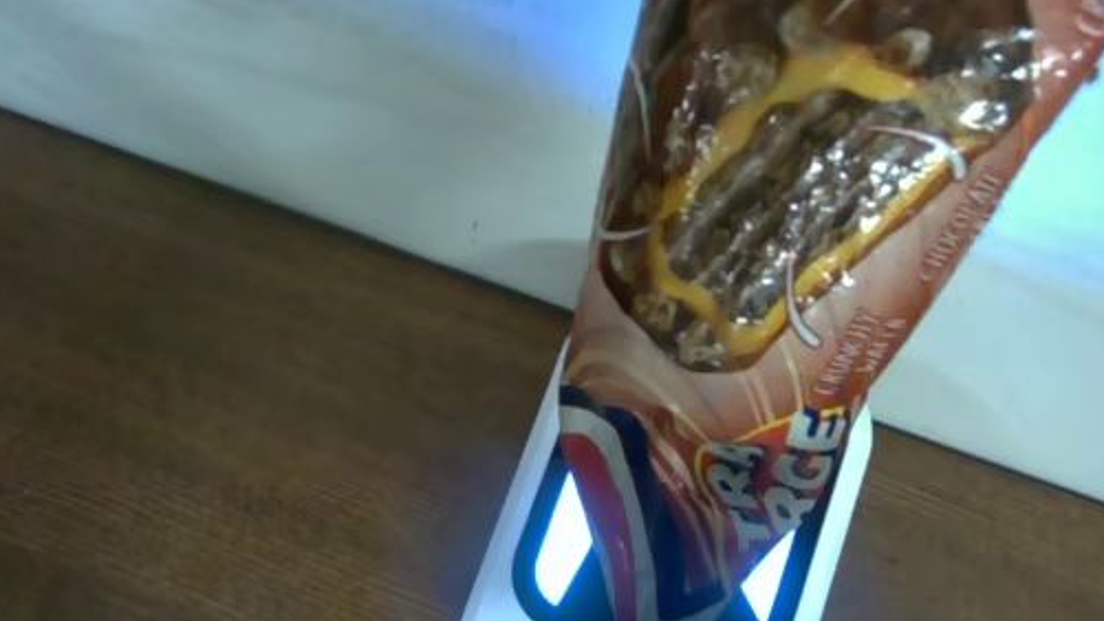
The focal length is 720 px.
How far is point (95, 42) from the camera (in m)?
0.260
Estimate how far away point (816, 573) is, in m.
0.187
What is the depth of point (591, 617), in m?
0.070
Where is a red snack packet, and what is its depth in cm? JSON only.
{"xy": [867, 49], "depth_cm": 5.4}
